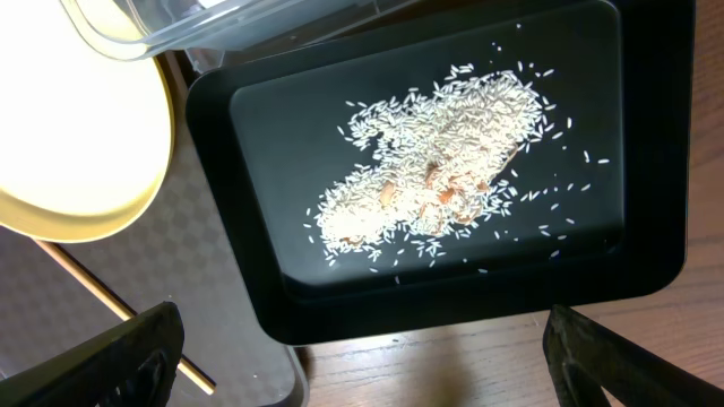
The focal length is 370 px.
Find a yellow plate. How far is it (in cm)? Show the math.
Pixel: (86, 120)
Edges: (86, 44), (86, 240)
Size in pixels = 240 - 44 = 196 px
Real size ~ 14.0 cm
Distance = focal length * real size / size in pixels = 370 * 14.0 / 196 = 26.4 cm
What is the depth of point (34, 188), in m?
0.28
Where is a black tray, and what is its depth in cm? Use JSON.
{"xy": [267, 109], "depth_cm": 24.4}
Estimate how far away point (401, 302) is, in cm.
27.2
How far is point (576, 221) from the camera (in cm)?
25.2
